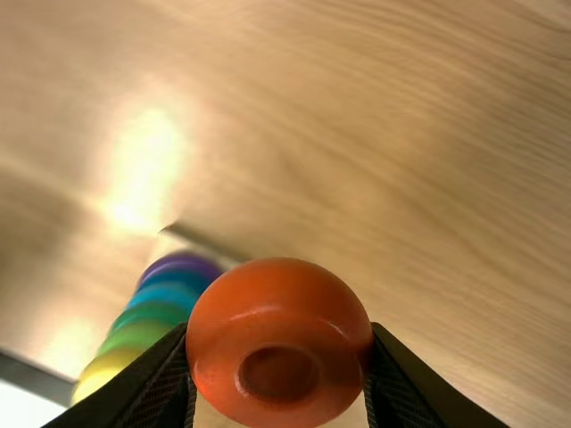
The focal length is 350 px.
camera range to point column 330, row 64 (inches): 9.9
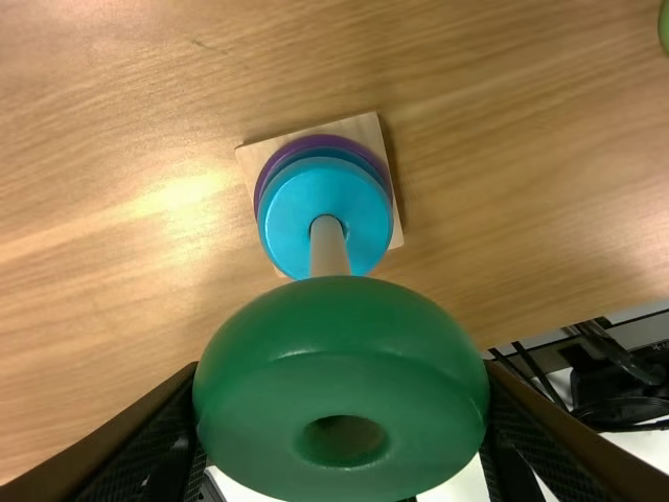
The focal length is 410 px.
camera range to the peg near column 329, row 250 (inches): 5.8
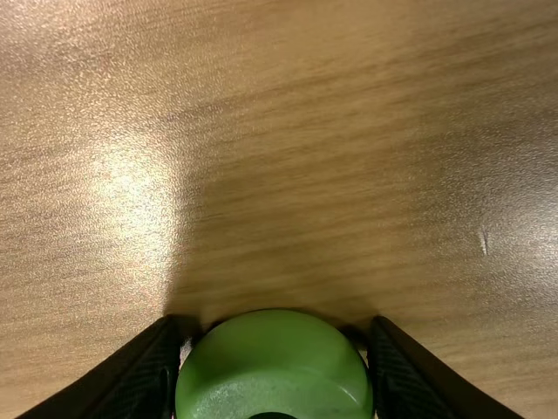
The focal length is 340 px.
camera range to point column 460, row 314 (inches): 3.6
